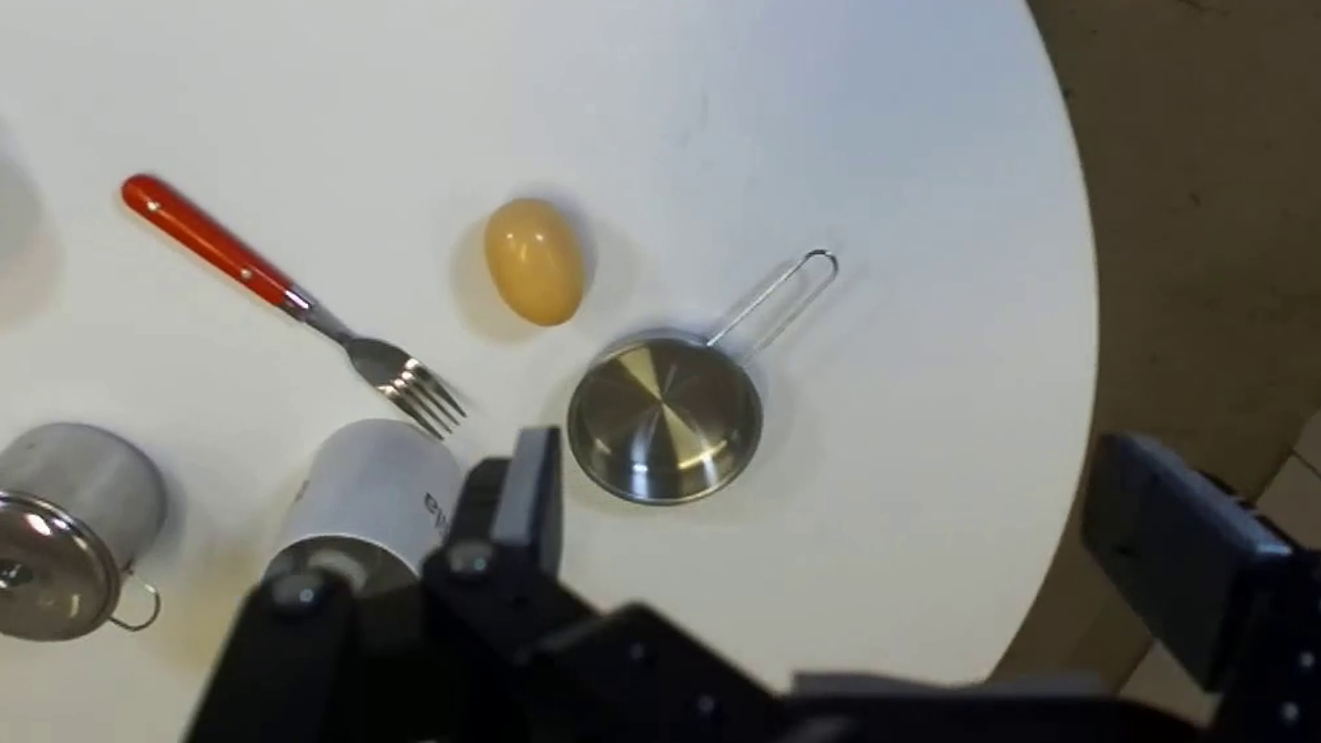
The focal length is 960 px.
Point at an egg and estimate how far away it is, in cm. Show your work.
Location: (536, 261)
Opposite edges: (515, 199), (556, 324)
Apparent span = √((556 - 515)² + (324 - 199)²) = 132 px
True span ≈ 6.0 cm
Depth = focal length · true span / apparent span = 960 · 6.0 / 132 = 43.6 cm
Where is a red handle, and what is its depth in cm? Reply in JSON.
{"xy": [157, 202], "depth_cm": 44.5}
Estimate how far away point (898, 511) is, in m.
0.542
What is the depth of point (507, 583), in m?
0.111
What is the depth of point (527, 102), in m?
0.436
